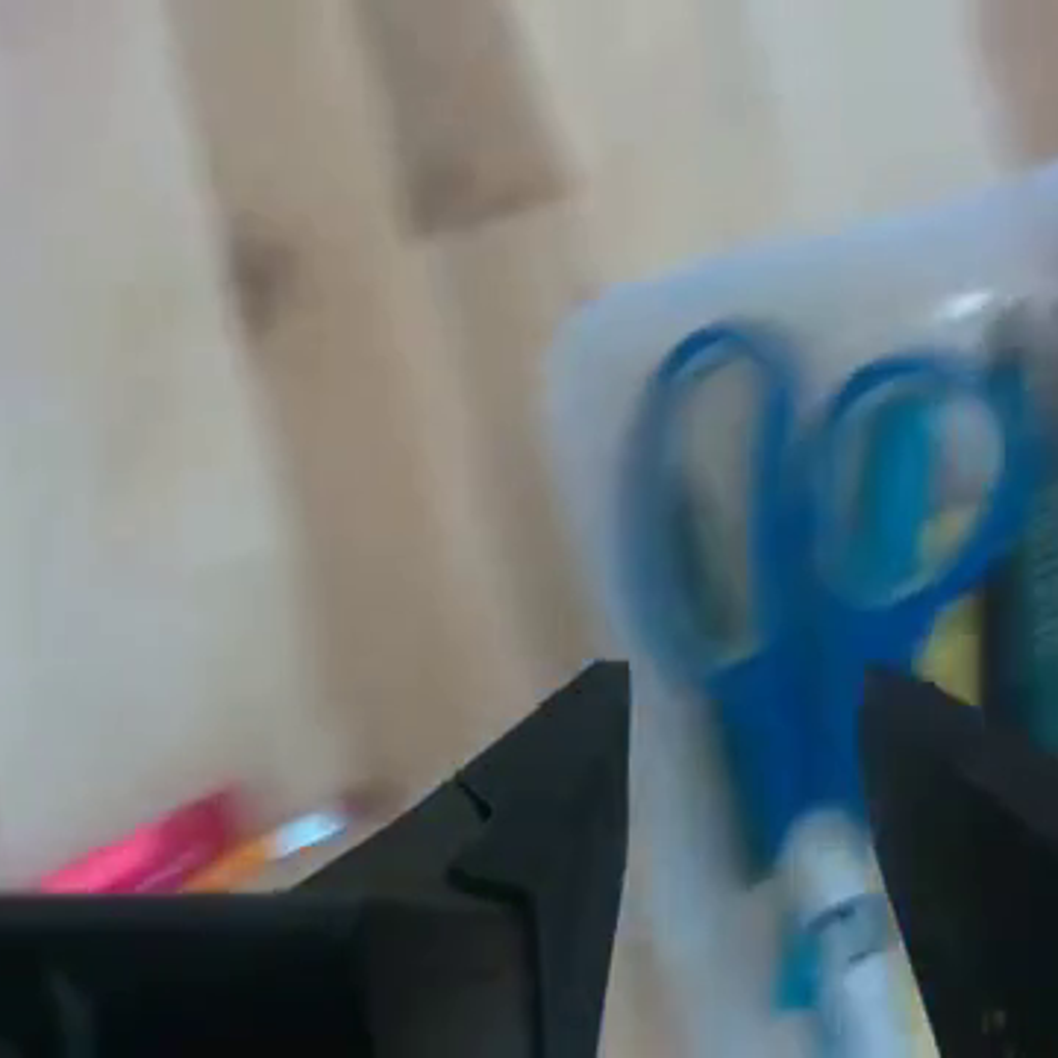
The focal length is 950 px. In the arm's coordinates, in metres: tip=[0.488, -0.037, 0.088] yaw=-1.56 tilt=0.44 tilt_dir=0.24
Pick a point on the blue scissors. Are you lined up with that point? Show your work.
Blue scissors: pixel (844, 606)
Going straight down, the gripper lands at: (749, 659)
Gap right in the image: about 0.018 m
Gap up in the image: about 0.010 m
Image right, in the arm's axes = (cos(yaw), sin(yaw)) = (cos(-1.56), sin(-1.56)) = (0.011, -1.000)
Image up, in the arm's axes = (-sin(yaw), cos(yaw)) = (1.000, 0.011)
Move = gap right * image right + gap up * image up = 0.018 * (0.011, -1.000) + 0.010 * (1.000, 0.011) = (0.010, -0.018) m
Goal = tip + move = (0.488, -0.037) + (0.010, -0.018) = (0.498, -0.055) m
Length of the move = sqrt(0.010^2 + (-0.018)^2) = 0.021 m
Lined up (within 0.02 m)? 0.021 >= 0.02, so no
